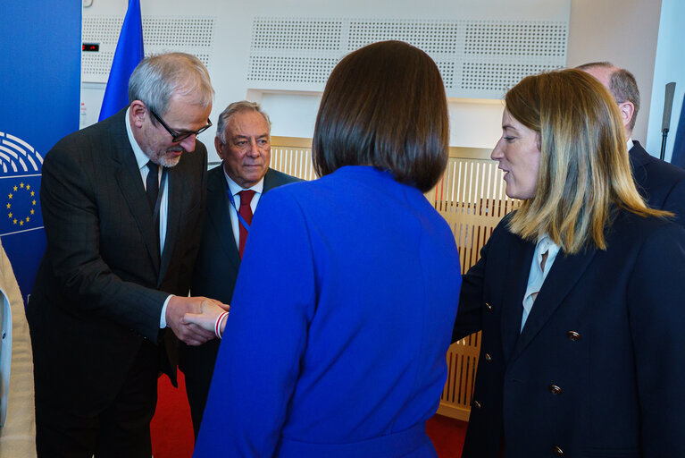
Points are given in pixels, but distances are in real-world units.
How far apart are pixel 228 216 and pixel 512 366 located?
1.50 metres

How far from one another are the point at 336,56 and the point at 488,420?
331 centimetres

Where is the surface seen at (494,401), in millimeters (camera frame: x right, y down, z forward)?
(422, 478, 1479)

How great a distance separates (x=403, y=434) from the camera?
1.04 m

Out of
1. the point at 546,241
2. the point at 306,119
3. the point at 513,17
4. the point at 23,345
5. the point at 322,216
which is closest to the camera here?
the point at 322,216

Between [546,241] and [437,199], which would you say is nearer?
[546,241]

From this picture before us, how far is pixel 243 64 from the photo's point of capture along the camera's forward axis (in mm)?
4367

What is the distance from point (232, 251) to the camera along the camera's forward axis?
2.38 metres

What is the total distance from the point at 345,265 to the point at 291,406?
0.28 m

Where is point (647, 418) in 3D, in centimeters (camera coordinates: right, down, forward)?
(70, 43, 122)

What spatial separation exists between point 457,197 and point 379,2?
1.62 meters

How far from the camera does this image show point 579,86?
1.34 m

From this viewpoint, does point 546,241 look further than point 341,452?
Yes

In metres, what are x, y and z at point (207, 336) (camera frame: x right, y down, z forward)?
(-0.44, 0.35, 1.72)

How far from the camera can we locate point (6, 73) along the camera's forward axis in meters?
2.17

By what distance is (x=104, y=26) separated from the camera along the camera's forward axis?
4645 millimetres

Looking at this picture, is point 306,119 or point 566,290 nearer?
point 566,290

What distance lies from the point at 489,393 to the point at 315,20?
11.5 ft

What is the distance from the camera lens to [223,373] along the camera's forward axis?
929 mm

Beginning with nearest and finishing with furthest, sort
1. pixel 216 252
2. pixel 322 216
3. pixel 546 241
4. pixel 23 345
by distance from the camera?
pixel 322 216, pixel 23 345, pixel 546 241, pixel 216 252

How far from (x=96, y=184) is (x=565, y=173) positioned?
4.91 feet

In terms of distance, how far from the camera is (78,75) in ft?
8.54

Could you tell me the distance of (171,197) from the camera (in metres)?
2.06
